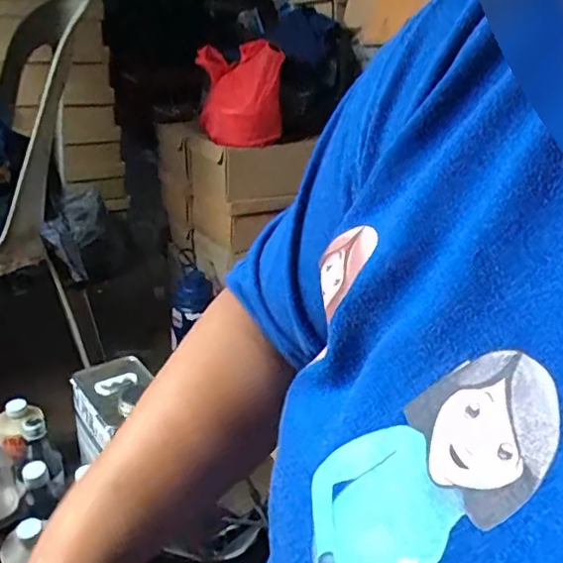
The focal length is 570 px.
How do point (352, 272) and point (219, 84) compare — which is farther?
point (219, 84)

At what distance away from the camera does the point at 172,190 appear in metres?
1.27

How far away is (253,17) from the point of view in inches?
89.41

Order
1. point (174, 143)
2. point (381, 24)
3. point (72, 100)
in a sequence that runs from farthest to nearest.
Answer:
point (72, 100) > point (174, 143) > point (381, 24)

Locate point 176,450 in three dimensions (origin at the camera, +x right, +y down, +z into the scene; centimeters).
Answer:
(-5.9, 9.5, 32.2)

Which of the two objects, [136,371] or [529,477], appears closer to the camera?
[529,477]

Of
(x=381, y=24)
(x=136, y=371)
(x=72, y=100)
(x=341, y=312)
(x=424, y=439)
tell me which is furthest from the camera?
(x=72, y=100)

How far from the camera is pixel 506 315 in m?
0.17

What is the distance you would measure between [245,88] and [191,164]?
20.5 centimetres

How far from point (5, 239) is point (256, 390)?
69.1 centimetres

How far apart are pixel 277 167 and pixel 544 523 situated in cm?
162.2

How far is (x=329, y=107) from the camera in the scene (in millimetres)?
1219

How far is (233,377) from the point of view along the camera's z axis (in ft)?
1.13

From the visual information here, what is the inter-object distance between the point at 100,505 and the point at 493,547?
0.22m

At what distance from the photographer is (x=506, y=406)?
0.16m

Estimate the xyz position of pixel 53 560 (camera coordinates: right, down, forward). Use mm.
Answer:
(-112, 137, 281)

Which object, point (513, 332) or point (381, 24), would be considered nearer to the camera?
point (513, 332)

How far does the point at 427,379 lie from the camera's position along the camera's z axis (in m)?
0.18

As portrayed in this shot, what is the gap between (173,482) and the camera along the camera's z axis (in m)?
0.32

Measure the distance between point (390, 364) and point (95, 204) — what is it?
5.375 feet

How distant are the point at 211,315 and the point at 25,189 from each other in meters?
0.63

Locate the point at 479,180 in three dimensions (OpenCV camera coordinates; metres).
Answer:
(0.064, -0.033, 0.186)

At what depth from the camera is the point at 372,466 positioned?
6.83 inches
